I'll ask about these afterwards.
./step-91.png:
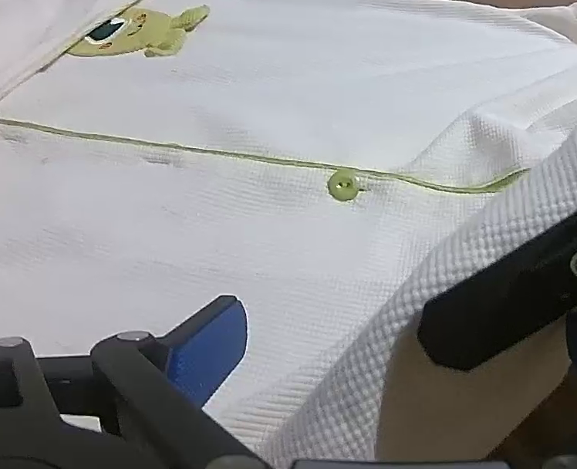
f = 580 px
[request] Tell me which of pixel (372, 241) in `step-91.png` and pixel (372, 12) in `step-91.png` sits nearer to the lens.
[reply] Pixel (372, 241) in `step-91.png`.
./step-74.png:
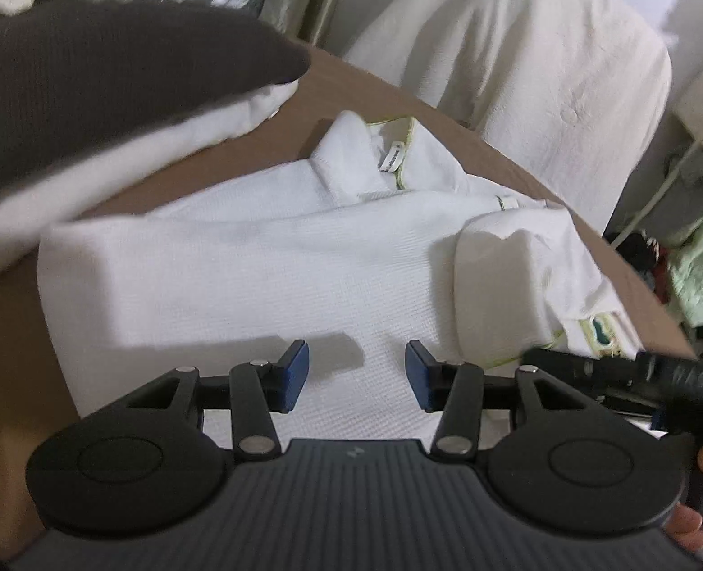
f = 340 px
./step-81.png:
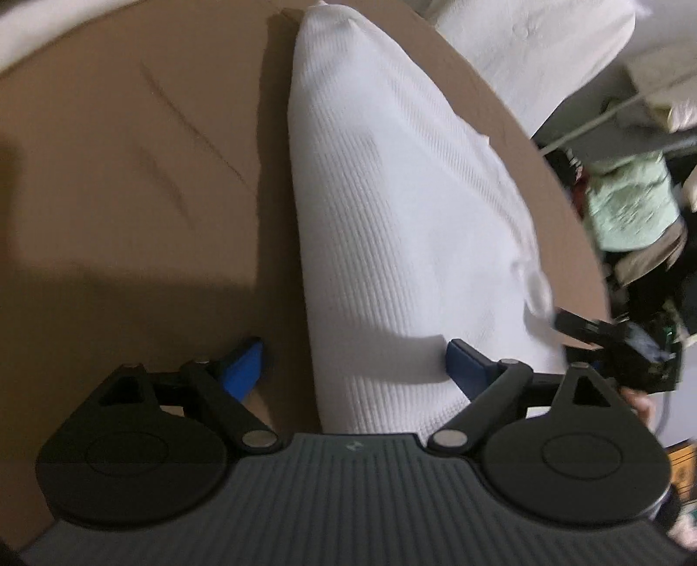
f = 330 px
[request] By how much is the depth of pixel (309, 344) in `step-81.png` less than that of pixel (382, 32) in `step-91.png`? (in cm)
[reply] 35.5 cm.
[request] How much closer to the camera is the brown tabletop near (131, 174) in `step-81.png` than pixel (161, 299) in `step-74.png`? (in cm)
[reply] 5.8 cm.
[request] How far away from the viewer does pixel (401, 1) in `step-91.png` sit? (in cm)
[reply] 54.2 cm.
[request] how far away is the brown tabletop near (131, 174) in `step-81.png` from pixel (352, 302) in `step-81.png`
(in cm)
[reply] 11.3 cm.
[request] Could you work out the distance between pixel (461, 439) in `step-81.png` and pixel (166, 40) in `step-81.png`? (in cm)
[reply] 25.7 cm.
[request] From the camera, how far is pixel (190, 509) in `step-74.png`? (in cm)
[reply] 4.4 cm.
